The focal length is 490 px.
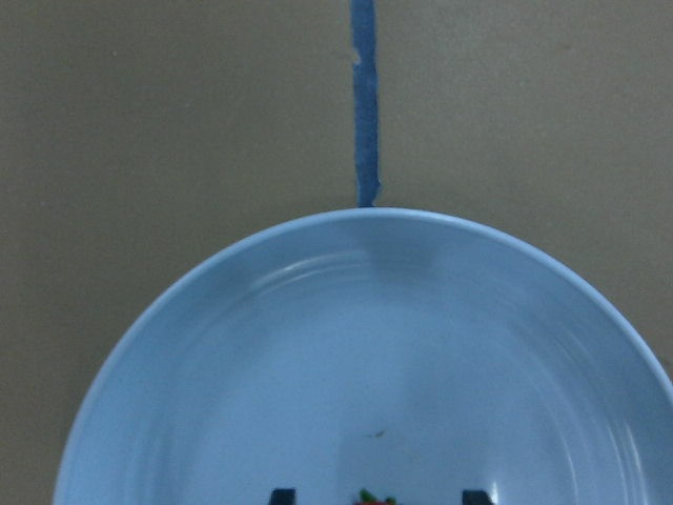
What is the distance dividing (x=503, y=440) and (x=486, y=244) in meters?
0.07

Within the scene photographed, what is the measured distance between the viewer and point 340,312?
17.5 centimetres

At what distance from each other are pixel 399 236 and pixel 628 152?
0.329 ft

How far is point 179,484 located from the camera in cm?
16.7

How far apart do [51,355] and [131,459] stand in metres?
0.05

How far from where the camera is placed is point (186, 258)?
182 mm

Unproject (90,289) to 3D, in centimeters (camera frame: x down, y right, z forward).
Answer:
(1.4, -9.2, 18.1)

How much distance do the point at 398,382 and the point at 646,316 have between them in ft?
0.31

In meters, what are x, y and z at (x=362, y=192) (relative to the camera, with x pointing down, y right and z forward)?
(-0.022, 0.009, 0.185)

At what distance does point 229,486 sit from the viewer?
0.17 metres

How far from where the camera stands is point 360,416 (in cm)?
17.2

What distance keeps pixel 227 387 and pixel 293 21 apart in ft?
0.47

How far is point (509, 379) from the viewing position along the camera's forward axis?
0.17m

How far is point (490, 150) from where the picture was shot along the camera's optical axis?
7.36 inches

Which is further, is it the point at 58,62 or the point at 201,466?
the point at 58,62

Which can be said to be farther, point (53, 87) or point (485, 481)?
point (53, 87)

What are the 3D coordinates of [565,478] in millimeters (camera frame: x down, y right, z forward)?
(79, 79, 168)

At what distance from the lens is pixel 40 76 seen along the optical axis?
0.19 metres

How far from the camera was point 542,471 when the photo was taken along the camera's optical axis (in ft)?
0.55

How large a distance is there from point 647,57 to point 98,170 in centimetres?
21.9
